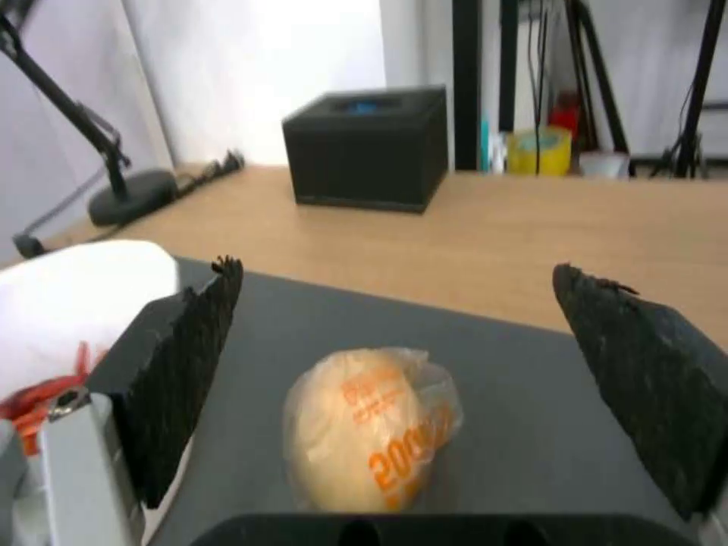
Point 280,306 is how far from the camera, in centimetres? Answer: I'd say 38.4 cm.
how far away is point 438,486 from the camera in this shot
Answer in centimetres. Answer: Approximately 22.4 cm.
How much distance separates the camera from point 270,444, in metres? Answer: Maybe 0.264 m.
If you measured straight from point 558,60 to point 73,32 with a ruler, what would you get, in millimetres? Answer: About 2413 mm.
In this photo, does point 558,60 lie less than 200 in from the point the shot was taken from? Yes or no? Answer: yes
